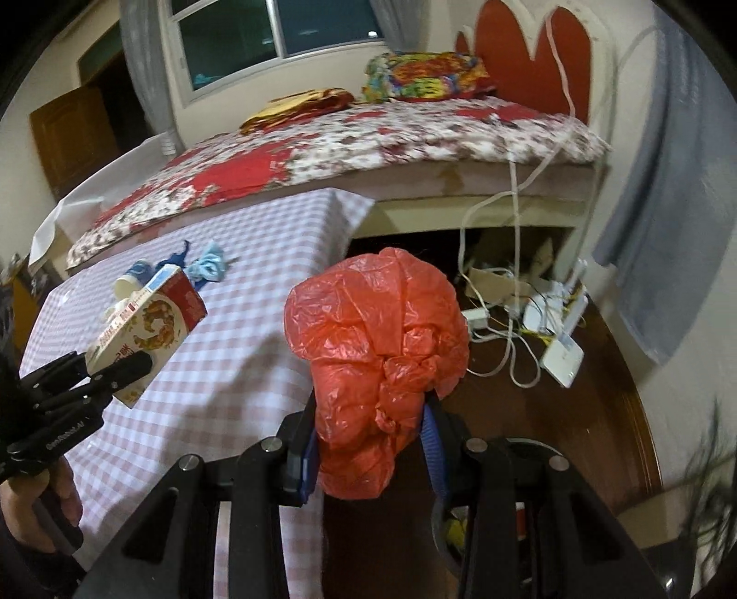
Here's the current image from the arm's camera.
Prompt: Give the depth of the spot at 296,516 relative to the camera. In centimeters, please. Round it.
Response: Approx. 19 centimeters.

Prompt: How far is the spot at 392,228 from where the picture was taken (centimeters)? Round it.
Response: Approx. 68 centimeters.

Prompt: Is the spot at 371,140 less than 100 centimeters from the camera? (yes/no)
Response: Yes.

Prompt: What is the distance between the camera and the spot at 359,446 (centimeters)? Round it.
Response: Approx. 9 centimeters.

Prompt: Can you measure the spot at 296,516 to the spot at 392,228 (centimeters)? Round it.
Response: Approx. 63 centimeters.

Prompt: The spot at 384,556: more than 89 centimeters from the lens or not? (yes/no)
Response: No.

